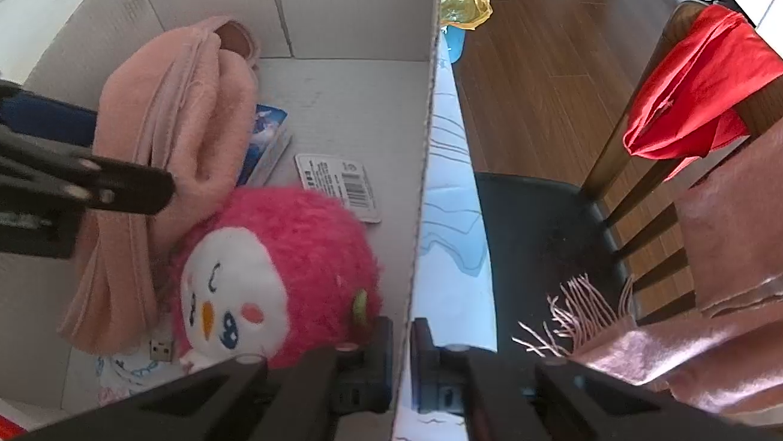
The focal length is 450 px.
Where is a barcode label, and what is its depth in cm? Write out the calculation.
Position in the image: (343, 179)
Opposite edges: (297, 154), (375, 200)
Apparent size = sqrt((375 - 297)**2 + (200 - 154)**2) = 91 px
Actual size ~ 5.1 cm
Depth = focal length * actual size / apparent size = 450 * 5.1 / 91 = 25.2 cm
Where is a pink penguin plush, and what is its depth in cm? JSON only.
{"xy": [276, 277], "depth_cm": 14.9}
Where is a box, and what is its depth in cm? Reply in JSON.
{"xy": [339, 8], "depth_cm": 26.4}
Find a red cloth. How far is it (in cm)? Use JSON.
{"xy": [683, 111], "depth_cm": 38.0}
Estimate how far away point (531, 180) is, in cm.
65.2
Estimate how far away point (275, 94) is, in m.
0.29
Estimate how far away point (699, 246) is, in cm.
39.0
